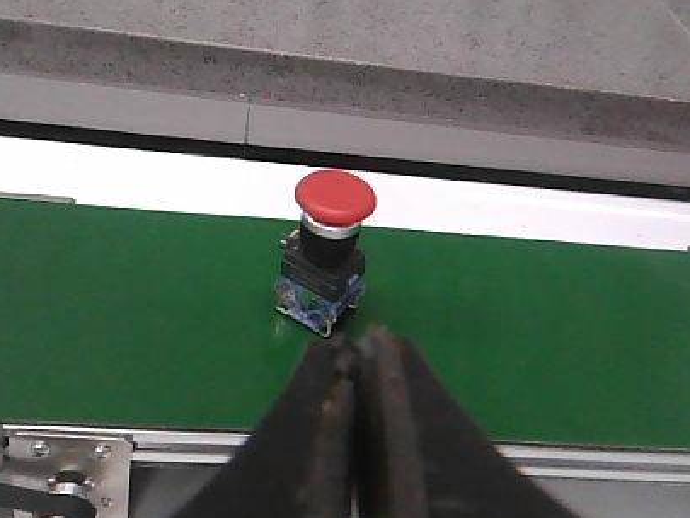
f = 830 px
How far from the camera would you say the spot at (660, 208) is? -> 67.0 cm
Find the distance between the spot at (399, 377) and the camera. -> 10.4 cm
Which has the lower depth value, the spot at (663, 304) or the spot at (33, 174)? -> the spot at (663, 304)
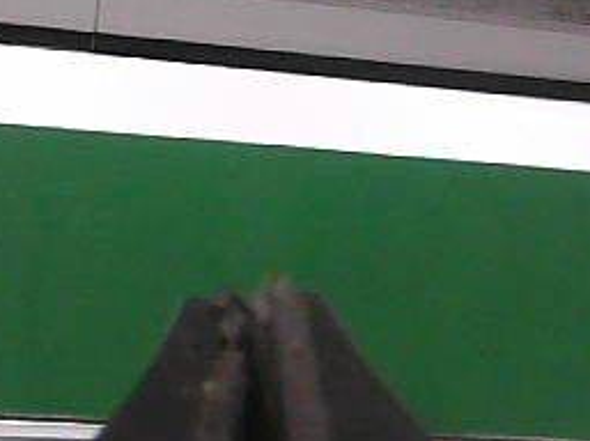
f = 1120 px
How far from the camera would you say the spot at (536, 109) is? -> 67.1 cm
Find the distance between the spot at (76, 375) and the camera. -> 37.6 cm
